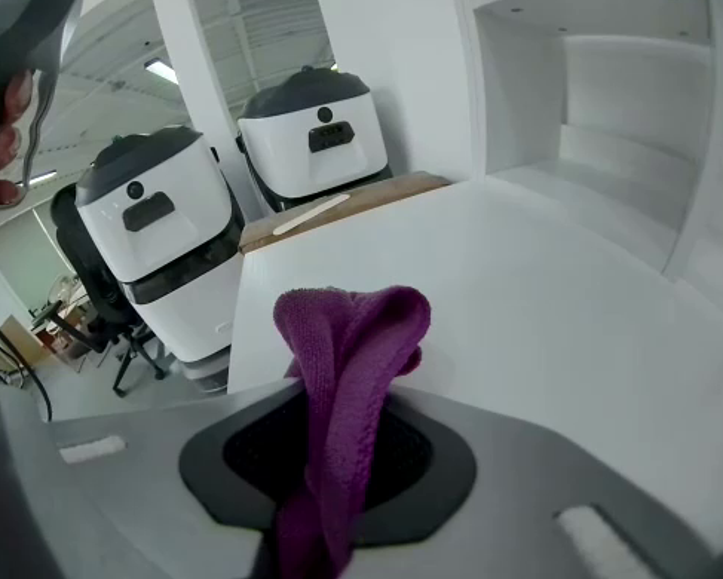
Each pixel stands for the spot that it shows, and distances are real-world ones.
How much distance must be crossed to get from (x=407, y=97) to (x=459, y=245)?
2.664 feet

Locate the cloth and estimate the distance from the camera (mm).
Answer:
[343, 385], 85 mm

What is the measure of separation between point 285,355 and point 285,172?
0.717 metres

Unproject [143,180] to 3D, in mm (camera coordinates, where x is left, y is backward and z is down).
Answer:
(625, -425, -305)

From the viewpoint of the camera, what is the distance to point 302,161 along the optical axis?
0.662m

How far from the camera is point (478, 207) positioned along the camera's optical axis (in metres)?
0.250

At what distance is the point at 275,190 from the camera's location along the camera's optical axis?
0.721 metres

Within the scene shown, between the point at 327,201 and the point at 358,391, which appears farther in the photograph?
the point at 327,201

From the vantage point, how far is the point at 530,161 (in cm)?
30.0

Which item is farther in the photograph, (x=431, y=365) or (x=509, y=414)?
(x=431, y=365)

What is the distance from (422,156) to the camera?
30.62 inches

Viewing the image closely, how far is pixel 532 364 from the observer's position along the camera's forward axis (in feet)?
0.371

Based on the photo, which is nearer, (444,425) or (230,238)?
(444,425)

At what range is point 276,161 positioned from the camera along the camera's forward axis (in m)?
0.654

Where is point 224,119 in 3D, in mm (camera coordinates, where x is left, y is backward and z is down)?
(793, -959, -999)

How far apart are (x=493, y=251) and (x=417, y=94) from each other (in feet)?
2.512

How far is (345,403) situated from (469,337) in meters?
0.093

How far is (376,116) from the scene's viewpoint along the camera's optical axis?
71.6 cm
